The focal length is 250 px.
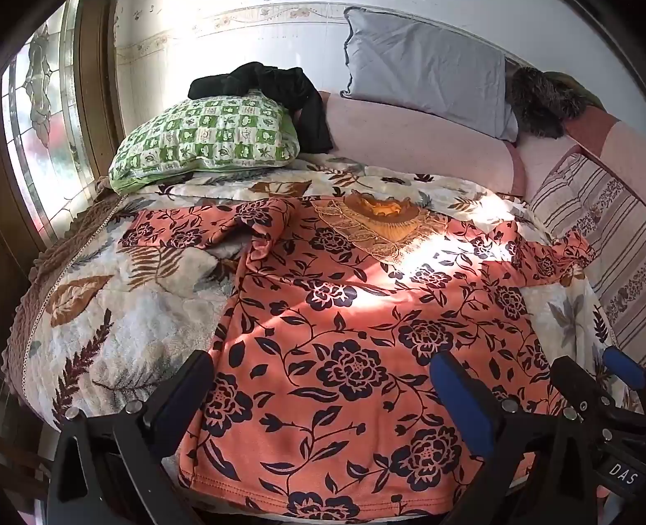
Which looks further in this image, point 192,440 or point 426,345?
point 426,345

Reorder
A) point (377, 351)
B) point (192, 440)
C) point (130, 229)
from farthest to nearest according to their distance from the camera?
point (130, 229), point (377, 351), point (192, 440)

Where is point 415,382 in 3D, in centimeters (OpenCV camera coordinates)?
(10.2, 13.0, 24.3)

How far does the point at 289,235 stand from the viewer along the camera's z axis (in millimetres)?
427

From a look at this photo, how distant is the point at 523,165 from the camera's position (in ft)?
2.12

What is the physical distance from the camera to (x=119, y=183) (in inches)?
18.21

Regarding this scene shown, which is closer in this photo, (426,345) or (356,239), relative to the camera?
(426,345)

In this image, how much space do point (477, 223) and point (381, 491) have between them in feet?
1.89

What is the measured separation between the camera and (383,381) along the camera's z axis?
0.798 ft

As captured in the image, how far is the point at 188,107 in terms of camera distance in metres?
0.49

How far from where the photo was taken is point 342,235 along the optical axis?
43.3cm

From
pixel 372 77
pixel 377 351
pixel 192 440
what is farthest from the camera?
pixel 372 77

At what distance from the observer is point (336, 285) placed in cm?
33.0

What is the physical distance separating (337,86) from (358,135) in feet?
1.07

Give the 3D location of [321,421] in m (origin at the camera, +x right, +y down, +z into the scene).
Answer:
(-0.001, 0.152, 0.210)

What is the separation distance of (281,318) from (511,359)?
326 mm

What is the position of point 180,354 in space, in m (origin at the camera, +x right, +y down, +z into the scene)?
(-0.164, 0.103, 0.244)

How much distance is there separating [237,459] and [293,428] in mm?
65

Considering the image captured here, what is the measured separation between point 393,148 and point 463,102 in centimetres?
33.6

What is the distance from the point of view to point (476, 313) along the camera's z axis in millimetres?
327

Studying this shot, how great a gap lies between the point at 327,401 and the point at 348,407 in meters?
0.02

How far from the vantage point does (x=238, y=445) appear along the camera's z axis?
7.29 inches

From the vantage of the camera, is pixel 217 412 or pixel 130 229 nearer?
pixel 217 412
